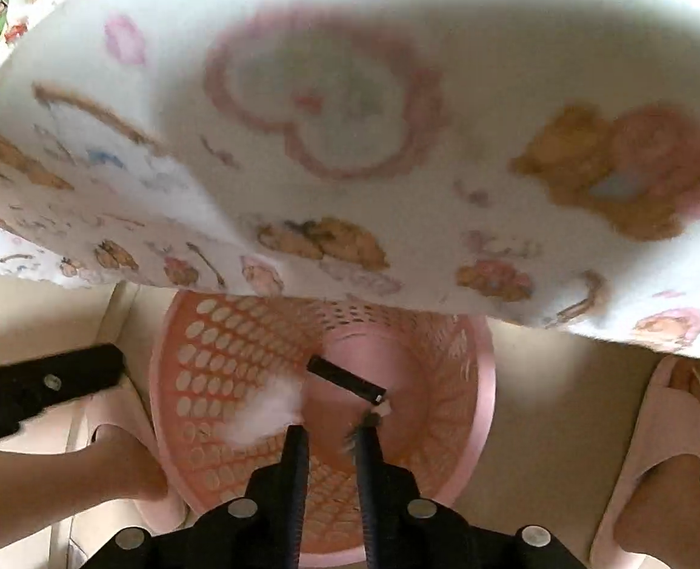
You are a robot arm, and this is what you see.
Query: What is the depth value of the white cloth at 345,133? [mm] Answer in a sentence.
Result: Measured from the camera, the white cloth at 345,133 is 52mm away.
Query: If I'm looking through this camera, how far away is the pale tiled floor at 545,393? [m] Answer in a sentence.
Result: From the lens, the pale tiled floor at 545,393 is about 0.364m away.
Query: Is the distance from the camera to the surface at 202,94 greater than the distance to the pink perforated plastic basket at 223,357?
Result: Nope
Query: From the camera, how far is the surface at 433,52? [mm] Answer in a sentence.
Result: In camera coordinates, the surface at 433,52 has a depth of 35mm.
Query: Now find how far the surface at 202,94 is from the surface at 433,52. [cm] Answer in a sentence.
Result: The surface at 433,52 and the surface at 202,94 sit about 3.5cm from each other.
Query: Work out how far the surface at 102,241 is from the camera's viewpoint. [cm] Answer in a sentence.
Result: Looking through the camera, the surface at 102,241 is about 18.1cm away.
